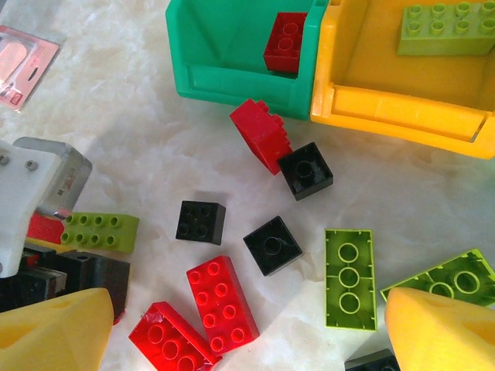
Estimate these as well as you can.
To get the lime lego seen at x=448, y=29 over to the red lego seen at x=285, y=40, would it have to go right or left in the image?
left
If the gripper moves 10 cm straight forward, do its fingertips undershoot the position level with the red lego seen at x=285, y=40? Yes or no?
yes
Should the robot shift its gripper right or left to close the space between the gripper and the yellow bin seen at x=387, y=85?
right
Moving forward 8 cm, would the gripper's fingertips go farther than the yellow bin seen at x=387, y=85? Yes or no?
no
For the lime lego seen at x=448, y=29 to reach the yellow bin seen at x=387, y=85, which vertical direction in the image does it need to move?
down
